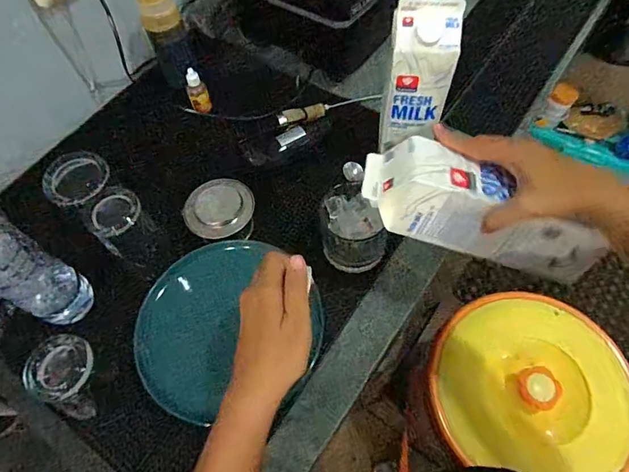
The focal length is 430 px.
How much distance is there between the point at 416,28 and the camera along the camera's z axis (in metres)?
0.468

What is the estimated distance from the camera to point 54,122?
2.444 ft

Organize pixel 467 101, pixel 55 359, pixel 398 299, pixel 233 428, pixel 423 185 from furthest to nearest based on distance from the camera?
pixel 467 101 > pixel 398 299 > pixel 55 359 > pixel 423 185 > pixel 233 428

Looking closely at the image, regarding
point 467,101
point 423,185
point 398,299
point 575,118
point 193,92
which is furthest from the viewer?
point 575,118

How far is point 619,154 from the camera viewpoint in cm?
139.0

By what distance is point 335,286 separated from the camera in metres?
0.559

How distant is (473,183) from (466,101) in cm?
85.5

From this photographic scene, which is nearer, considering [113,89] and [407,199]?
[407,199]

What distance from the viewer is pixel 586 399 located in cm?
63.8

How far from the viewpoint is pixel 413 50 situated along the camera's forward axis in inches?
18.94

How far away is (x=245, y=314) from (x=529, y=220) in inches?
10.56

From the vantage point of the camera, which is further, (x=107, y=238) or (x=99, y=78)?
(x=99, y=78)

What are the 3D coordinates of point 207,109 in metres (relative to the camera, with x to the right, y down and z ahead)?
(-0.179, -0.211, 0.726)

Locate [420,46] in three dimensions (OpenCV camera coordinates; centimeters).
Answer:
(11.6, -20.8, 47.6)

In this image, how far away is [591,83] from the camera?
132.7 cm

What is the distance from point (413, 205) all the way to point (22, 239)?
1.349ft

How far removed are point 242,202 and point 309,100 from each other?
28.6 cm

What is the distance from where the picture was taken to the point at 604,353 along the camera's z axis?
25.98 inches

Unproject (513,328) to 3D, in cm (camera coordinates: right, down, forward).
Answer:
(31.5, 14.6, 68.7)

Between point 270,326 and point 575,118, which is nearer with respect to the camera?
point 270,326

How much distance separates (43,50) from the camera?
730 mm

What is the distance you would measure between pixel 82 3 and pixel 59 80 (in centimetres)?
16.1

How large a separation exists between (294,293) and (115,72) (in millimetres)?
605
